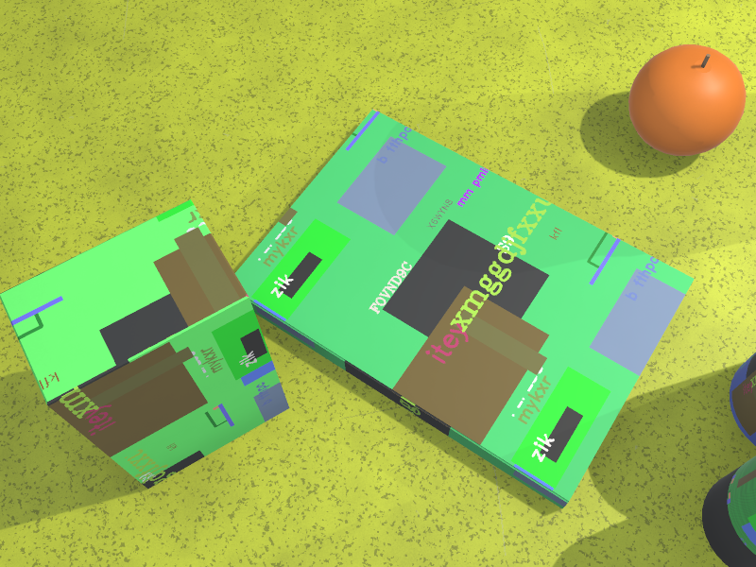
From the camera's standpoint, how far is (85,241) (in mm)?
555

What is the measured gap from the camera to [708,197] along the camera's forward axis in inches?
22.12

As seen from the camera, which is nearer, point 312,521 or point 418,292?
point 312,521

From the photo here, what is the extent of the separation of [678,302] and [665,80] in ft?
0.473

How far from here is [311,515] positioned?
0.471 metres

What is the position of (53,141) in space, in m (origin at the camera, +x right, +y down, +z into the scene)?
(-0.234, -0.103, 0.593)

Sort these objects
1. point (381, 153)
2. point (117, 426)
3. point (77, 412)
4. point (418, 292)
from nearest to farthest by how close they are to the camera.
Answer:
point (77, 412), point (117, 426), point (418, 292), point (381, 153)

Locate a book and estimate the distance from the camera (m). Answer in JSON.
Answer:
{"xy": [466, 300], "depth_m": 0.511}

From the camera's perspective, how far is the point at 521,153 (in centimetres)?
58.1

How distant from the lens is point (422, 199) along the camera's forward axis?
54.5 centimetres

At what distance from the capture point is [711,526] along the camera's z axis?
17.85 inches

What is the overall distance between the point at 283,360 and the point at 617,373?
0.668 ft

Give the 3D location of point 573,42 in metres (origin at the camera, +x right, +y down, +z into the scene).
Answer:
(0.149, -0.183, 0.625)

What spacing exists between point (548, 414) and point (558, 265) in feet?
0.325

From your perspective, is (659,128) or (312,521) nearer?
(312,521)

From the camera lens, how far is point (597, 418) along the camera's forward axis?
47.6cm

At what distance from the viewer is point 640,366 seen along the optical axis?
0.490 metres

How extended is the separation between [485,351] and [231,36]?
0.324 m
